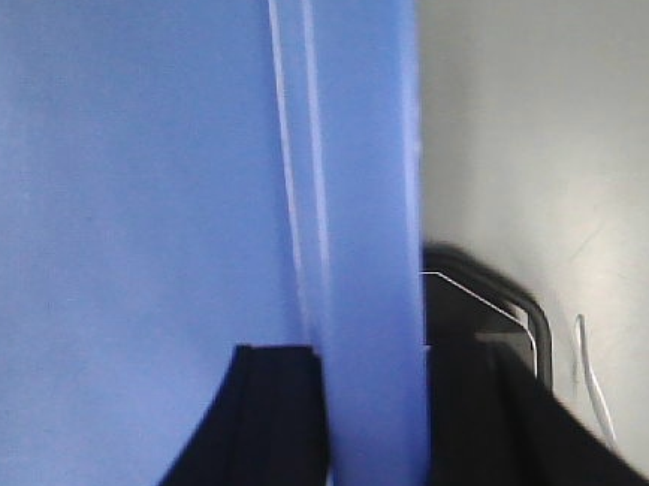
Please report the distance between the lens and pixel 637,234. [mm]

942 mm.

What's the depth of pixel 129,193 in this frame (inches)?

6.7 in.

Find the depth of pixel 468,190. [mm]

1046 mm.

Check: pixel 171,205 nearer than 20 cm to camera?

Yes.

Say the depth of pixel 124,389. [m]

0.186 m.

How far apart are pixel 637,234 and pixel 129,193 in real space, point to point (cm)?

89.4 cm.

